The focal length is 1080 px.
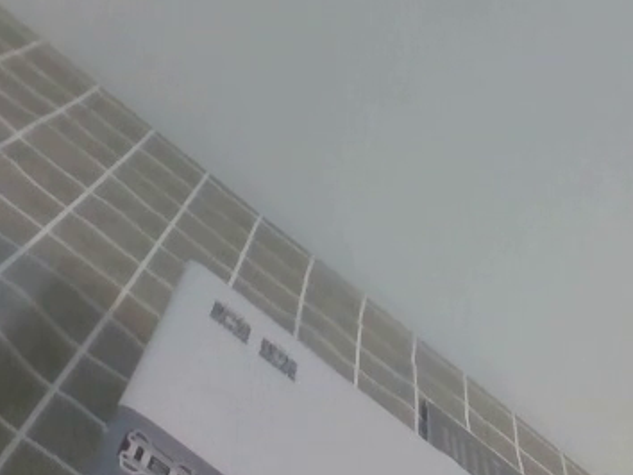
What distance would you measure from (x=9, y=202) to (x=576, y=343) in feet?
1.483

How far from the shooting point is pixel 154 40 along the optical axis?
0.757 m

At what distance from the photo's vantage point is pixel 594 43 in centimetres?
72.4

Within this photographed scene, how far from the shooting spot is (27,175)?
1.849 ft

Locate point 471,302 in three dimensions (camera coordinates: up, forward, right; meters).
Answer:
(-0.048, 0.800, 0.115)

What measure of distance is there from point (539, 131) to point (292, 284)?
20.4 centimetres

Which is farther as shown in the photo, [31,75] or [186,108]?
[186,108]

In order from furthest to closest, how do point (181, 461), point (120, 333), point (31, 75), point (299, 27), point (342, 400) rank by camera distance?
1. point (299, 27)
2. point (31, 75)
3. point (120, 333)
4. point (342, 400)
5. point (181, 461)

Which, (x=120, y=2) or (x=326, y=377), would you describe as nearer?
(x=326, y=377)

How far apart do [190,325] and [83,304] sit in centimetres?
9.8

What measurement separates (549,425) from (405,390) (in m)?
0.182

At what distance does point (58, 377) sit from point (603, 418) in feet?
1.683

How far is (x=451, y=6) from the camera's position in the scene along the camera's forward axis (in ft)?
2.378

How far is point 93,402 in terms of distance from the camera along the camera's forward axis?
43.5 centimetres

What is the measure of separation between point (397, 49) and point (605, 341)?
0.268 meters

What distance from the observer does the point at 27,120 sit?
625mm

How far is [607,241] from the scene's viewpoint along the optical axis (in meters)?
0.776

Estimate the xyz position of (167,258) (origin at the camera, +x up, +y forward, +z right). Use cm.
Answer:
(-1.1, 60.2, -8.3)

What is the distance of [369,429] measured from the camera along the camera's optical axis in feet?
1.501

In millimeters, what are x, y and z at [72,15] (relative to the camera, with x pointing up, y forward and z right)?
(155, 757, -169)

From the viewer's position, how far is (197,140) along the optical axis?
77.8 cm

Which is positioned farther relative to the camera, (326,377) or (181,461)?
(326,377)

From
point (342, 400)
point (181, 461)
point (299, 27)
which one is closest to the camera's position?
point (181, 461)
